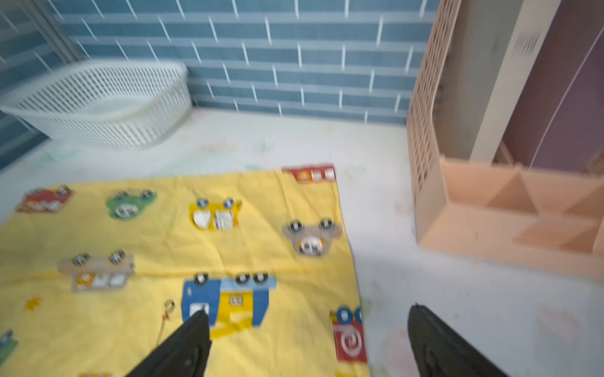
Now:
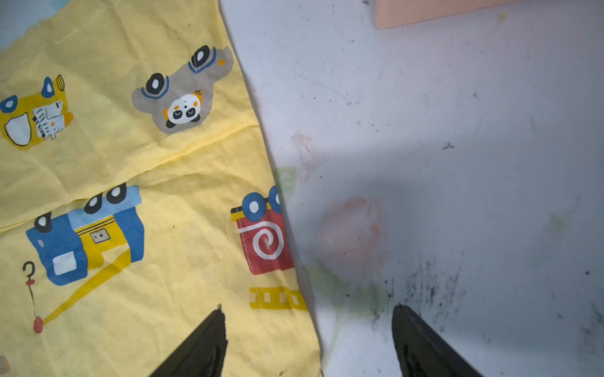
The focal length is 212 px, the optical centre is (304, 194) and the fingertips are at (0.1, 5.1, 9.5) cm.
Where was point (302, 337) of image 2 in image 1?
out of view
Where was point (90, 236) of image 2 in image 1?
[228, 299]
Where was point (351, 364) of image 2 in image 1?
out of view
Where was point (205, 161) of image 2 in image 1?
[317, 278]
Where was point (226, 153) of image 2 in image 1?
[331, 278]
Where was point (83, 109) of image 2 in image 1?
[247, 222]
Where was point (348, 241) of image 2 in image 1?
[401, 357]
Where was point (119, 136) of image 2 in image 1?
[267, 244]
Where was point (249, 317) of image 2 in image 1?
out of view
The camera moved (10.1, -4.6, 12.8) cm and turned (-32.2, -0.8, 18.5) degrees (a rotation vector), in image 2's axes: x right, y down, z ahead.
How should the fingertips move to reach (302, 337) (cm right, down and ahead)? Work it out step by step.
Match in image 1: out of view, so can't triangulate
Depth by eye ≈ 13.0 cm
Right of the camera ≈ -0.1 cm
Down from the camera ≈ 8.2 cm
From the fingertips = (right, down, depth) − fingertips = (-0.1, 8.2, 13.0) − (0.1, 5.1, 9.5) = (-0.2, 3.1, 3.5) cm
Would closing now pinch that exact spot? no
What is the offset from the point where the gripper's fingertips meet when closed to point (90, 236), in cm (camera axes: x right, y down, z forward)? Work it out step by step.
Match in image 1: (228, 299)
Lens distortion: small
With the camera's turn undone = (228, 299) rotated by (32.2, 0.8, -18.5) degrees = (255, 189)
Shift in x = 255 − 90 = 165 px
Pixels from centre = 255 − 304 = -49 px
Depth = (focal length × move right − pixels from centre × move ahead) / shift = (212 × 10.1 − (-49) × 12.8) / 165 = (2141.2 − (-627.2)) / 165 = 2768.4 / 165 = 16.8 cm
Right of the camera ≈ -17.0 cm
Down from the camera ≈ 3.1 cm
From the fingertips = (right, down, depth) − fingertips = (-17.0, 3.1, 16.8) − (0.1, 5.1, 9.5) = (-17.1, -2.0, 7.3) cm
Would closing now pinch that exact spot? no
